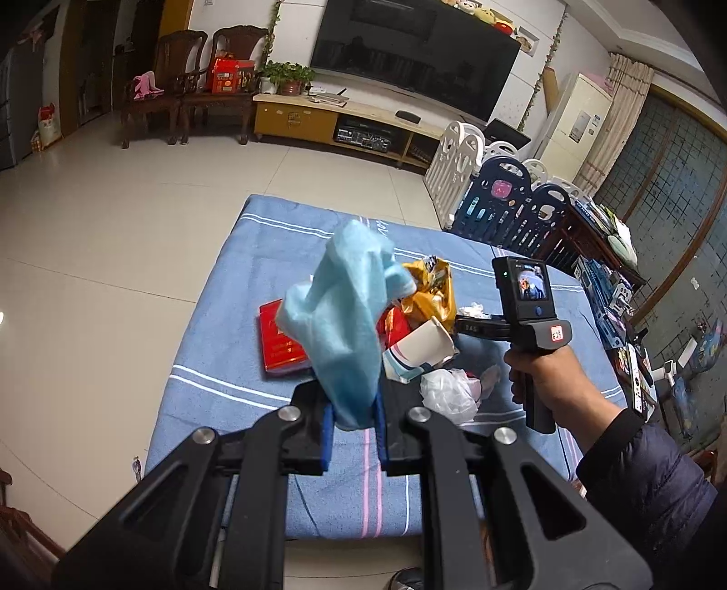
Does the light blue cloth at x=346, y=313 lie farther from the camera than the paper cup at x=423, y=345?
no
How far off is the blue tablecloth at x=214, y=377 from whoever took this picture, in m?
About 0.274m.
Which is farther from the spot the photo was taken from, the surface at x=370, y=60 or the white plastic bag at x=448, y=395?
Farther: the surface at x=370, y=60
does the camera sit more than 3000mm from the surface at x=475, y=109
no
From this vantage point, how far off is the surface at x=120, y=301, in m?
Approximately 0.771m.
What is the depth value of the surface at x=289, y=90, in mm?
Approximately 1696mm.
